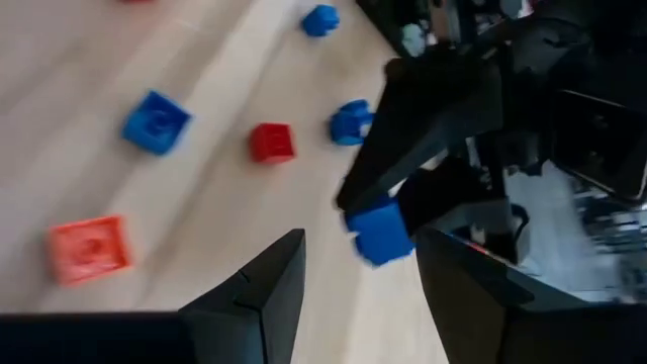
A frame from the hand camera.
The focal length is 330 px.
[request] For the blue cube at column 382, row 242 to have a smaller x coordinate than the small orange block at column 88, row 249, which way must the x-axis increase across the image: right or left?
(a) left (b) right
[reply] (a) left
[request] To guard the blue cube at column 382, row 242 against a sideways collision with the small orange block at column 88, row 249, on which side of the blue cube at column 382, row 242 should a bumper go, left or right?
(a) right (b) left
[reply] (b) left
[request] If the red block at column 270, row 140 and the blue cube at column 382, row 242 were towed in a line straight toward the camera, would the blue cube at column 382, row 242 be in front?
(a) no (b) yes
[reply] (b) yes
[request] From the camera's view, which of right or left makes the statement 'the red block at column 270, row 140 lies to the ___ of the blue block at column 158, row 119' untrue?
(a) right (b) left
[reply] (b) left
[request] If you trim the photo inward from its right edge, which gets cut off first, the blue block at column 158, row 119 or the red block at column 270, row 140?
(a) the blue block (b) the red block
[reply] (b) the red block
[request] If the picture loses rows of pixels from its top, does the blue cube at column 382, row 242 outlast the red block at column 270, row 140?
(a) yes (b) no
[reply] (a) yes
